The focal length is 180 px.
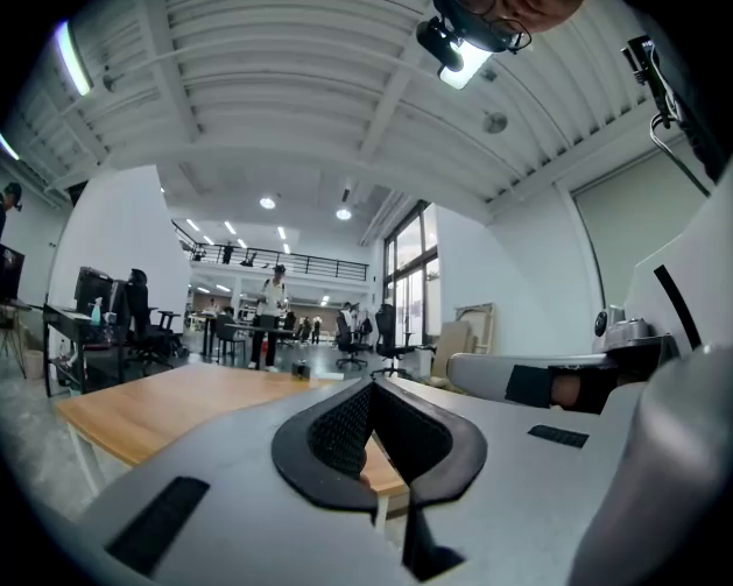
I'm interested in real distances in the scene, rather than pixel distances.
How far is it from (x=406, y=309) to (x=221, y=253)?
728.0cm

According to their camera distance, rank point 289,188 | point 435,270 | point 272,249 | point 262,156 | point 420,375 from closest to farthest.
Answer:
point 262,156, point 420,375, point 435,270, point 289,188, point 272,249

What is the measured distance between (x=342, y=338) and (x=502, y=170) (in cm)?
364.5

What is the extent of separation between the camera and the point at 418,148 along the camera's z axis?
4.806 feet

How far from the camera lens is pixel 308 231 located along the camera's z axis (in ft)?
22.50

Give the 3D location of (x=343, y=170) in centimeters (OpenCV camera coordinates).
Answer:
(-24.3, -126.1, 160.0)

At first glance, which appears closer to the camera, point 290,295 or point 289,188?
point 289,188

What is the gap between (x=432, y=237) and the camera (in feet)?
13.35

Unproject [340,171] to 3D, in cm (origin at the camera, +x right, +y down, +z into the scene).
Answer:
(-26.9, -125.9, 161.6)

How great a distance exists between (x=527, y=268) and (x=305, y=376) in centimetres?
254.1

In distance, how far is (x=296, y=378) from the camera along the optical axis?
3.340ft

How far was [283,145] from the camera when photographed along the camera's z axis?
4.266ft

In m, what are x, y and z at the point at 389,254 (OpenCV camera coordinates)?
(0.855, -1.417, 6.368)

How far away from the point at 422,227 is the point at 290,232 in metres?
5.20

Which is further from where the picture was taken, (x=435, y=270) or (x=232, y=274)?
(x=232, y=274)

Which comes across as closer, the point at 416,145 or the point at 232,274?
the point at 416,145

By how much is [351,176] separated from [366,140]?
40.9 cm

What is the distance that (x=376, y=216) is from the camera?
581.6 cm

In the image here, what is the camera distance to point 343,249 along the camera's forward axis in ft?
23.87

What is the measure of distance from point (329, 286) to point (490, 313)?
18.254 ft

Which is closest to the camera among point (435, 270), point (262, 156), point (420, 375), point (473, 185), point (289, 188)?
point (262, 156)

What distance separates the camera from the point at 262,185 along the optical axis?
5091mm

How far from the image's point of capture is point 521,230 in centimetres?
173.4
